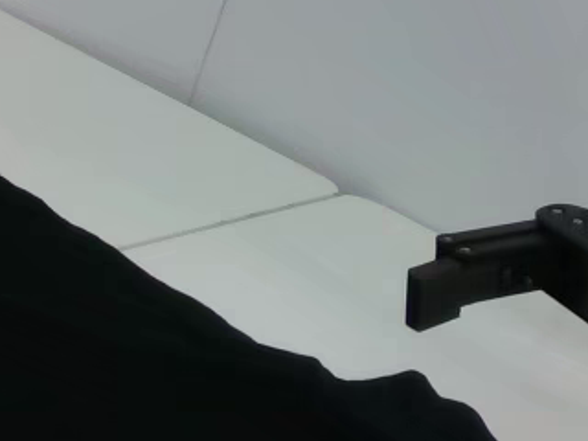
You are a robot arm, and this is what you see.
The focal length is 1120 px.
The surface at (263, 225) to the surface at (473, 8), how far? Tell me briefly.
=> It comes to 269 mm.
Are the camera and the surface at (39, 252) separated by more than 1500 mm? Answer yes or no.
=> no
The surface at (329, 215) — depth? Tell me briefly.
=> That's 898 mm.
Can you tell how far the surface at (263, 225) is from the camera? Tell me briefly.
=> It's 821 mm away.
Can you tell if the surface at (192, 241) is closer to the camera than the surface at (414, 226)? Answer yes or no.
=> yes
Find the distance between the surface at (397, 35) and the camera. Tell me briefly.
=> Looks like 959 mm.
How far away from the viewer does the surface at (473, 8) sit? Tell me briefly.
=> 929 mm or so.
